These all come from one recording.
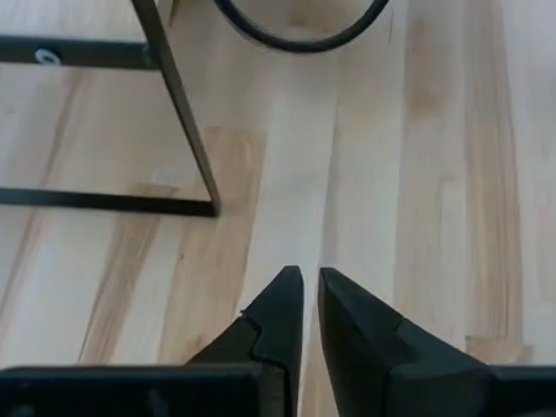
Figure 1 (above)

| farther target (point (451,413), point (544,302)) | point (544,302) |
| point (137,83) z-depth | 0.286 metres |
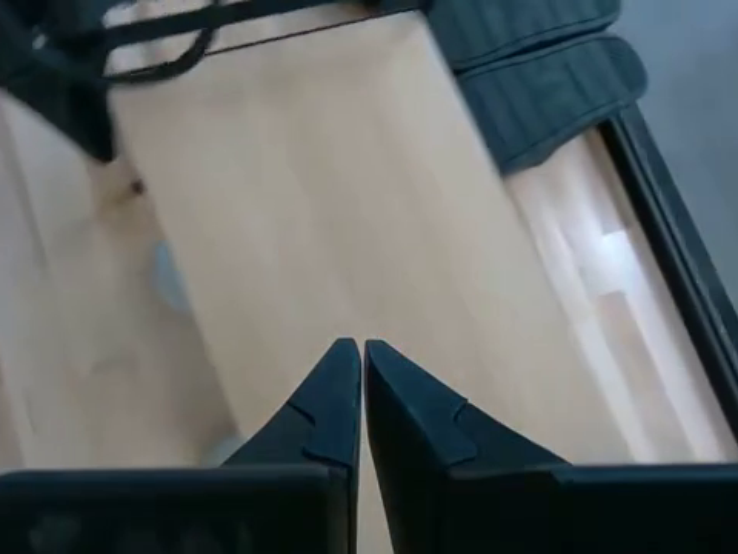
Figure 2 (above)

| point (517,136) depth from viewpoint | 0.434 metres |
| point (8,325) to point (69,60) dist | 0.193 metres |
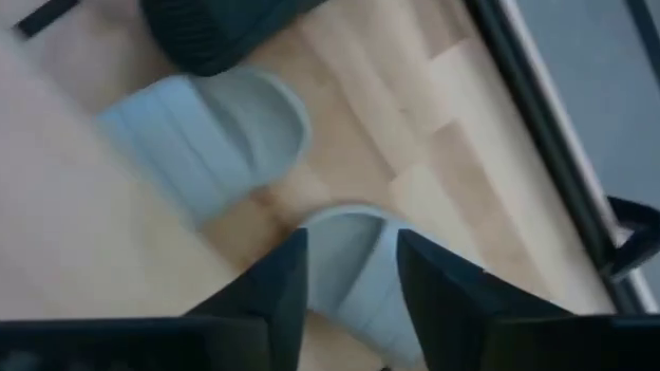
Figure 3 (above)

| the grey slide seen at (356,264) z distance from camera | 0.290 metres |
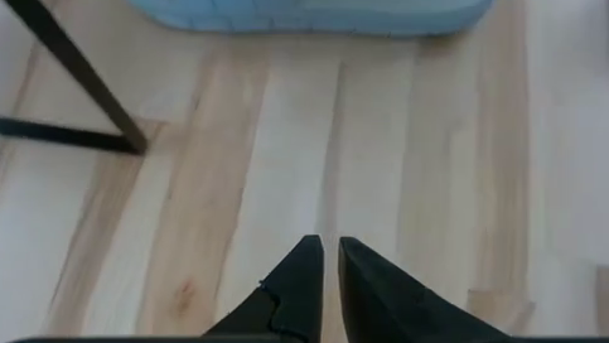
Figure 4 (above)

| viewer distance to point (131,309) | 0.210 metres |
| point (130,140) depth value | 0.230 metres |
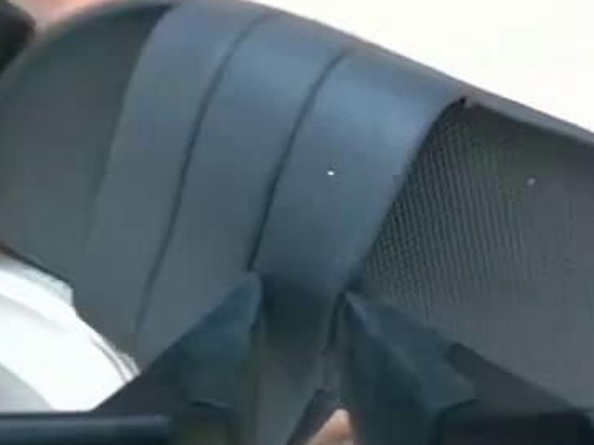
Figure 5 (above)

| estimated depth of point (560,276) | 0.139 metres |
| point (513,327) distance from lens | 0.146 metres |
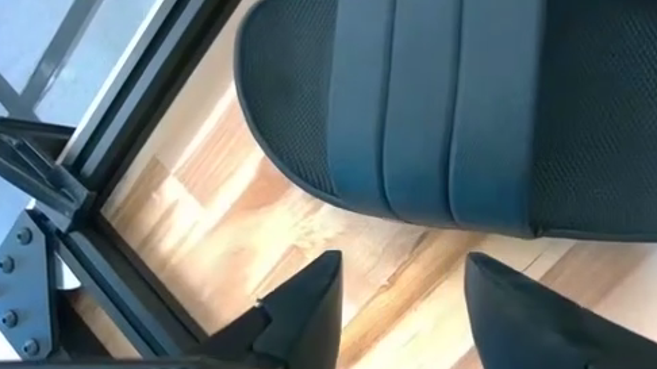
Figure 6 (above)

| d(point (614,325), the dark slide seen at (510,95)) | 0.067 metres |
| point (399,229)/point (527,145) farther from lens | point (399,229) |
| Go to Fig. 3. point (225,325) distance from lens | 0.042 metres |
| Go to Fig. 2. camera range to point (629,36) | 1.860 metres |
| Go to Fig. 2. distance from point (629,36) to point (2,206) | 2.102 metres |
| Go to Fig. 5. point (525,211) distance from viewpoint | 0.133 metres |
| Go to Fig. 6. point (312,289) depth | 0.082 metres |
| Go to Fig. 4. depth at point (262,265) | 0.222 metres |
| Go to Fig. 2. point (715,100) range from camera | 1.920 metres |
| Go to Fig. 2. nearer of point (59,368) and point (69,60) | point (69,60) |
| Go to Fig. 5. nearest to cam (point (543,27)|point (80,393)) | point (543,27) |
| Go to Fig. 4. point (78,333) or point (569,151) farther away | point (569,151) |
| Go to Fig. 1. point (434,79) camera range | 0.288 metres |
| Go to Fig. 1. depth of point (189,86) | 0.285 metres |
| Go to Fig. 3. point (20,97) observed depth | 0.249 metres |
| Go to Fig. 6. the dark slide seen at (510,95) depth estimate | 0.113 metres |
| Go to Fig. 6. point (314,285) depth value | 0.084 metres |
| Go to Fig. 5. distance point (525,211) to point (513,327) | 0.033 metres |
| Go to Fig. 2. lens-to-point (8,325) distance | 0.329 metres |
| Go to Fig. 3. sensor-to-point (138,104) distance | 0.238 metres |
